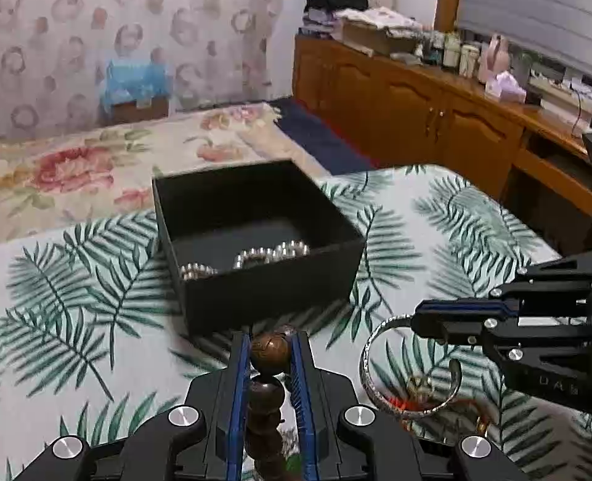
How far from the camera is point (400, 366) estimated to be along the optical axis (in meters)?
0.244

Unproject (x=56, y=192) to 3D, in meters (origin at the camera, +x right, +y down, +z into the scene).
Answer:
(-0.642, -0.134, 0.873)

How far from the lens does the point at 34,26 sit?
1.315 metres

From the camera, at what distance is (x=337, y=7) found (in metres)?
1.845

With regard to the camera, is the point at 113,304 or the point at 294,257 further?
the point at 113,304

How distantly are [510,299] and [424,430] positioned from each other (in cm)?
9.5

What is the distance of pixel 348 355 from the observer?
0.816 ft

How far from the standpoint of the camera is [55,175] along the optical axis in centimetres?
94.1

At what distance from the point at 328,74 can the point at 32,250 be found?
77.47 inches

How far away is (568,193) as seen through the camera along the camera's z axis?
1.021 meters

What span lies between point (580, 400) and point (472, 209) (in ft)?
1.129

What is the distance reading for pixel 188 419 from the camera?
2.93 inches

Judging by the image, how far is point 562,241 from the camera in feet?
4.229

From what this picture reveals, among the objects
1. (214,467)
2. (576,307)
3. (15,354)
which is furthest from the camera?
(15,354)

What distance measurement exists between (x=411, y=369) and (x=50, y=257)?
309mm

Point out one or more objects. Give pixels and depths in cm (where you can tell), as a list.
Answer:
- wooden cabinet [426,114]: 148.1 cm
- brown wooden bead bracelet [269,412]
- black open box [266,283]: 23.9 cm

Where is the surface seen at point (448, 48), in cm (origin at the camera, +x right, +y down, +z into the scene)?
(76.6, -94.6, 159.5)

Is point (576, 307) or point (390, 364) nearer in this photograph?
point (576, 307)
